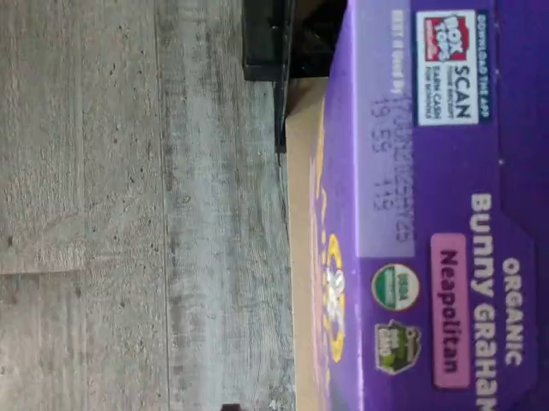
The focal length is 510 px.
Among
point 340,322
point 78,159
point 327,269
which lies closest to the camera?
point 340,322

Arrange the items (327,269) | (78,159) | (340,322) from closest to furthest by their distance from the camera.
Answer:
(340,322)
(327,269)
(78,159)

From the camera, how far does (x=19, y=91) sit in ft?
1.26

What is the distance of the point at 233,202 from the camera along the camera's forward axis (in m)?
0.38

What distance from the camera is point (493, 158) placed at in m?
0.11

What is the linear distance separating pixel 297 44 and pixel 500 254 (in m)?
0.21

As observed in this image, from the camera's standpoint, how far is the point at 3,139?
1.249 feet

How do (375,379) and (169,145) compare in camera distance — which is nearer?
(375,379)

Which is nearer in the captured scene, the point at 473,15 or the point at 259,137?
the point at 473,15

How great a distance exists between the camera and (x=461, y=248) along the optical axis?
0.355 ft

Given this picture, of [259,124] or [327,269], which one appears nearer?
[327,269]

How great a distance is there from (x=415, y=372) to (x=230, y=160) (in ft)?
0.97

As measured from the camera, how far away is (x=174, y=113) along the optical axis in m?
0.39

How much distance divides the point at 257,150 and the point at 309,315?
0.14m

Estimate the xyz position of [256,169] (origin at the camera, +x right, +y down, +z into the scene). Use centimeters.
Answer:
(-1.9, -3.4, 38.6)

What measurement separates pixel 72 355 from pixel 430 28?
34.5 cm

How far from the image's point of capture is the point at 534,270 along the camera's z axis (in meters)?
0.11

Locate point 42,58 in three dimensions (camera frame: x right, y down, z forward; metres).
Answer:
(-0.177, -0.116, 0.385)

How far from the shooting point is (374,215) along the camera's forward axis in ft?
0.36

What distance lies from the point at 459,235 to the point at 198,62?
0.32 metres

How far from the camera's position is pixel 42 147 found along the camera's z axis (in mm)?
381

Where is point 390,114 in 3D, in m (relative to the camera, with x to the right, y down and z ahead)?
(0.023, -0.021, 0.111)

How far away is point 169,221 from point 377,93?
29.0 cm
